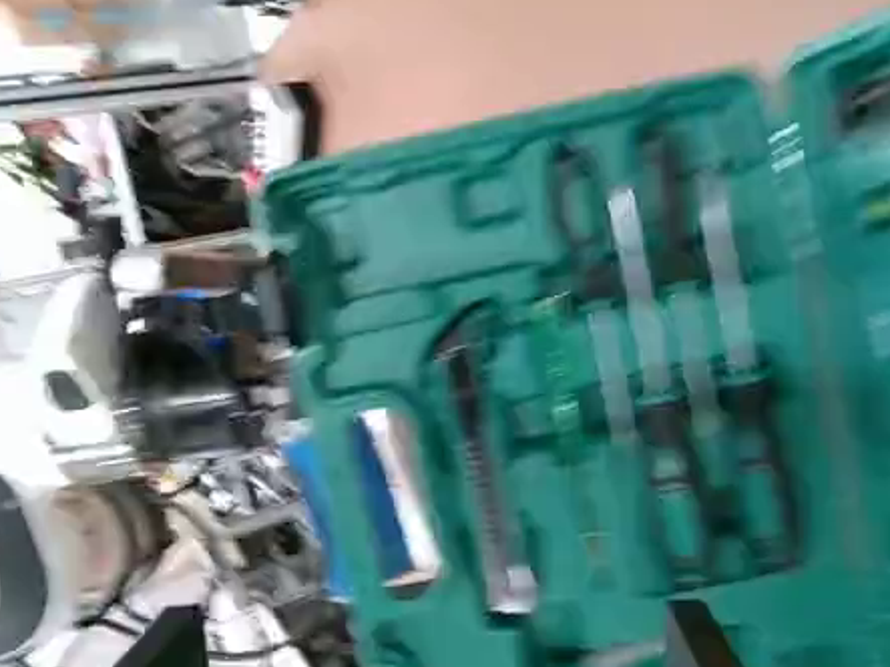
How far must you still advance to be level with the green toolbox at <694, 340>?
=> approx. 18.4 centimetres
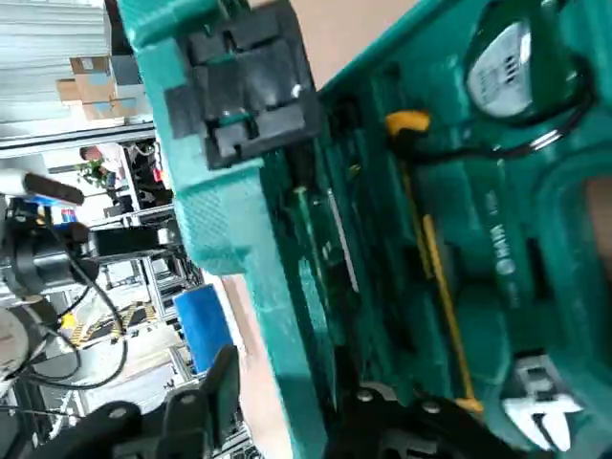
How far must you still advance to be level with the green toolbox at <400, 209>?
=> approx. 13.2 centimetres
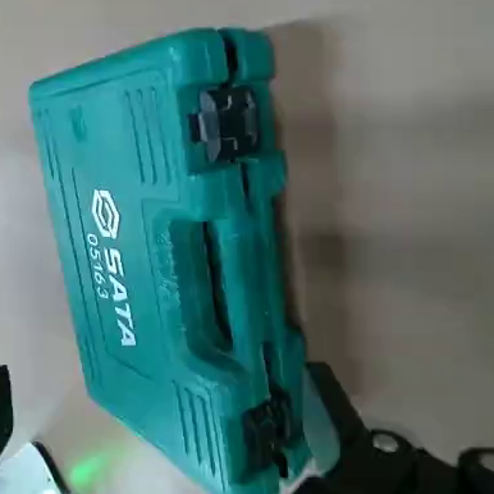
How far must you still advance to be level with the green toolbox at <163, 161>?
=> approx. 17.9 centimetres
